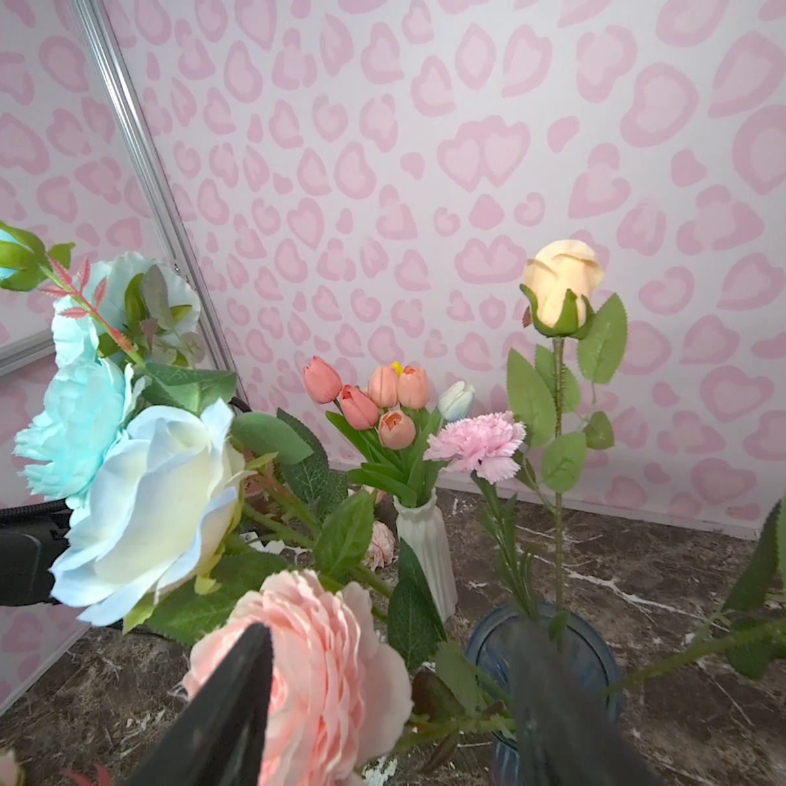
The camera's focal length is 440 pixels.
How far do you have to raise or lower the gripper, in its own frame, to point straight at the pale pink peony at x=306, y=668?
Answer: Down: 4.5 cm.
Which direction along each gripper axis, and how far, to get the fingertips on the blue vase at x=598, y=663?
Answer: Right: 14.3 cm, down: 19.7 cm and forward: 12.9 cm.
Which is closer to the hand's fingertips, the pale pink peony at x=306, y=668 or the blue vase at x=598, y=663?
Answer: The pale pink peony.
